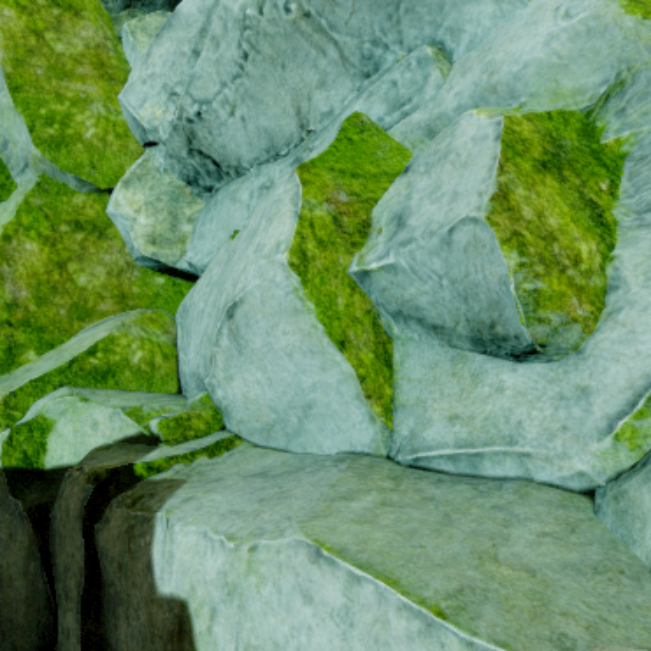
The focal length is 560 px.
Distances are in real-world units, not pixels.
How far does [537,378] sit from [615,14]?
2364mm

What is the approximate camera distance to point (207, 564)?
287 cm

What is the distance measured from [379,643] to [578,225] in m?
2.43

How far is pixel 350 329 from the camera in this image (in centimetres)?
371

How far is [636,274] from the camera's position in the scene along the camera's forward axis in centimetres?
310

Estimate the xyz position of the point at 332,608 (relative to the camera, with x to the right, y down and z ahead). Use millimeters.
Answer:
(27, 1146, 2350)

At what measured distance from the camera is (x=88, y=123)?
6497mm

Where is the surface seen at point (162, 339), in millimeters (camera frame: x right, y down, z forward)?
(-1786, 143, 6132)

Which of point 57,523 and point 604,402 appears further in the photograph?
point 57,523

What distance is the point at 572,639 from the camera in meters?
1.90

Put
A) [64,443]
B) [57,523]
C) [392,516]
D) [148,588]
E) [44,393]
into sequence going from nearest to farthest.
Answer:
[392,516]
[148,588]
[57,523]
[64,443]
[44,393]

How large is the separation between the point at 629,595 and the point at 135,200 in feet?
19.9

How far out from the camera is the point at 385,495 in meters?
3.04

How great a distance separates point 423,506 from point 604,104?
9.43 ft

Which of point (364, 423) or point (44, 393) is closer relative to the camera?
point (364, 423)

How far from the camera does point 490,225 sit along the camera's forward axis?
9.88ft

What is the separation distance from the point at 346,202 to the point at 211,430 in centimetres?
214

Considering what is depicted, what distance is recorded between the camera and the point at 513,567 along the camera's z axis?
91.2 inches

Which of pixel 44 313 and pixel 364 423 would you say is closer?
pixel 364 423

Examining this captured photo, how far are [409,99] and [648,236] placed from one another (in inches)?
89.0

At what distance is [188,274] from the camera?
6853mm

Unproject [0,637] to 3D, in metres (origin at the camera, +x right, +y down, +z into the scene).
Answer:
(-2.44, 2.33, 4.31)

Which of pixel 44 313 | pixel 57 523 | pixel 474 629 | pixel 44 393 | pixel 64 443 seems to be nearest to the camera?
pixel 474 629
